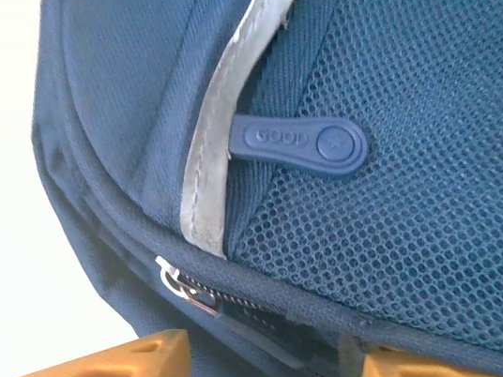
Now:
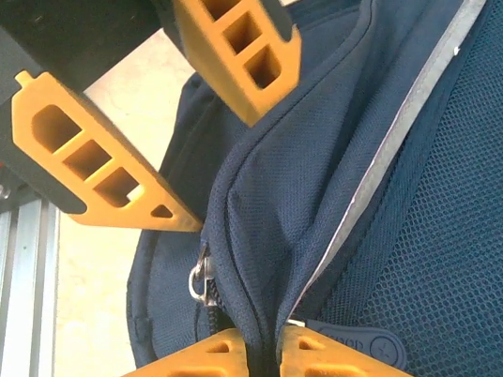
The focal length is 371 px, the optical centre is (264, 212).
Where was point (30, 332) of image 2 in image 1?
out of view
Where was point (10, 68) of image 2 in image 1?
out of view
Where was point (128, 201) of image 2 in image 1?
out of view
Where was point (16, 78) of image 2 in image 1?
out of view
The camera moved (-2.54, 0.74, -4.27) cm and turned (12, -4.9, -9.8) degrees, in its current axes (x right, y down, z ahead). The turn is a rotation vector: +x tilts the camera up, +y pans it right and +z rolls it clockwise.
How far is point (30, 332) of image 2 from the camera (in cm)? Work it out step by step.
In image 1: out of view, so can't triangulate
Depth ≈ 25.0 cm
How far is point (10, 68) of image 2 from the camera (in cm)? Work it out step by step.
In image 1: out of view, so can't triangulate
Depth ≈ 9.5 cm
